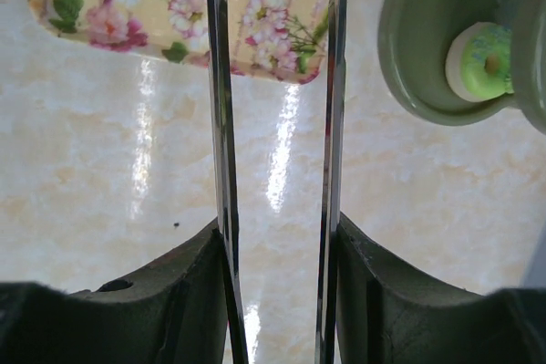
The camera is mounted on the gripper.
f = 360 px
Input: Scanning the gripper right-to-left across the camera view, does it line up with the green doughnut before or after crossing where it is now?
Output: before
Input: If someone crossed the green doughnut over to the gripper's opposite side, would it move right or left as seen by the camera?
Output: left
